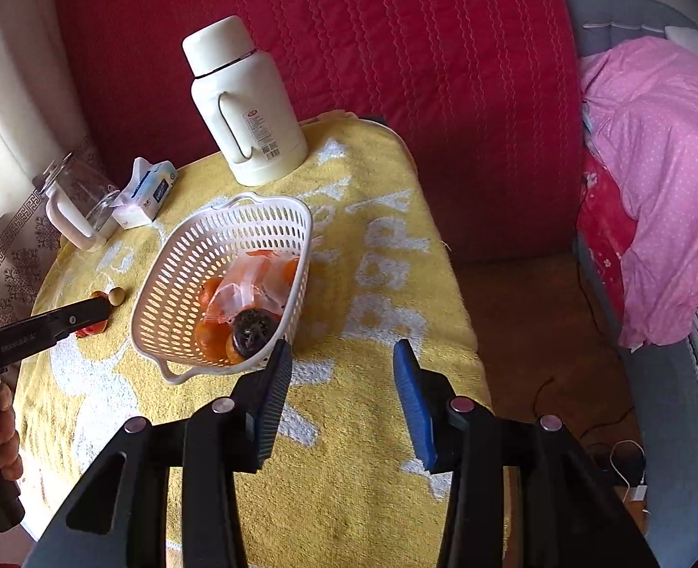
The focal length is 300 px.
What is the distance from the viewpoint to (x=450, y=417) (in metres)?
0.077

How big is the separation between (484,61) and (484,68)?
22 millimetres

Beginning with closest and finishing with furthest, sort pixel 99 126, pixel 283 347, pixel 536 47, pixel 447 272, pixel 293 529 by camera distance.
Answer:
1. pixel 283 347
2. pixel 293 529
3. pixel 447 272
4. pixel 536 47
5. pixel 99 126

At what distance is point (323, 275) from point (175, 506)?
267mm

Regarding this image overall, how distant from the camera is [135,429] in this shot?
63mm

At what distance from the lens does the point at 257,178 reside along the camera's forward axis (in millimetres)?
404

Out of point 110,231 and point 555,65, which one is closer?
point 110,231

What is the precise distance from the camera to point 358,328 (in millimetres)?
253

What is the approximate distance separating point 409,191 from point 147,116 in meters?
0.990

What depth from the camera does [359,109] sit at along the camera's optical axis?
763 millimetres

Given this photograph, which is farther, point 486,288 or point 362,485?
point 486,288

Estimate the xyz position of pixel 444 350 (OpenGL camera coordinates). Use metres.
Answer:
(0.075, -0.053, -0.229)

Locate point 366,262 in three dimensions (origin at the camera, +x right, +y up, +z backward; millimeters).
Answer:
(17, 20, -290)

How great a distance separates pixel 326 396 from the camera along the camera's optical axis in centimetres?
22.6

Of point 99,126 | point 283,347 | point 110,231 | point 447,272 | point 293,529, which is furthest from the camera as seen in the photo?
point 99,126

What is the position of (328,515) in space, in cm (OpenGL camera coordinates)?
(-1.3, -16.5, -17.1)

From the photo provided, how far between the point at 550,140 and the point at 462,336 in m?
0.893

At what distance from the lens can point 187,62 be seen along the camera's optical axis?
0.649 metres

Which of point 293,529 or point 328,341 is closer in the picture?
point 293,529

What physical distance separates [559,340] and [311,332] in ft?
3.079

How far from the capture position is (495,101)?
689 millimetres

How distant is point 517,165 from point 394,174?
0.686m

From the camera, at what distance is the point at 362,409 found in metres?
0.214
